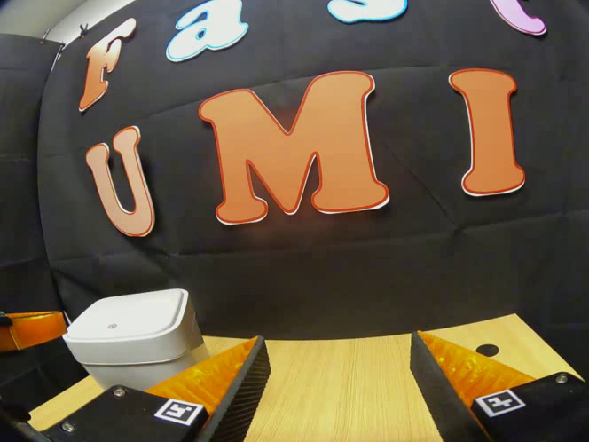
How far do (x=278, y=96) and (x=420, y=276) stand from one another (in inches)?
22.15

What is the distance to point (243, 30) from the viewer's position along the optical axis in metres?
0.544

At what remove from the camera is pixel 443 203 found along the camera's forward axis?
0.554 metres

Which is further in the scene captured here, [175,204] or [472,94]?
[175,204]

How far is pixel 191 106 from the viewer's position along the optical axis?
24.26 inches

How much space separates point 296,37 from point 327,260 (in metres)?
0.589

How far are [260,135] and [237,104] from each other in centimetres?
10.2

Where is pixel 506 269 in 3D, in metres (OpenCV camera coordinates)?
(0.515, 0.140, 0.554)

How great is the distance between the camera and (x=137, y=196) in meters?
0.681

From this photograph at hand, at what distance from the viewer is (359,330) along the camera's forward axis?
2.235ft

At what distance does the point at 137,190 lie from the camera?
0.676 meters

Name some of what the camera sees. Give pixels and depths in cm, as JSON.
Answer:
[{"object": "table", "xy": [344, 414], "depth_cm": 40.0}]

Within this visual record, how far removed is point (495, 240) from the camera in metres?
0.545

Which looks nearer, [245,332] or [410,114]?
[410,114]

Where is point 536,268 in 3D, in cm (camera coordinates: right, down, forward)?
(61.4, 14.5, 53.4)

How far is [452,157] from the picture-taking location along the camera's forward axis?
524 mm

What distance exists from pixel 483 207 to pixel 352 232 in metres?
0.307
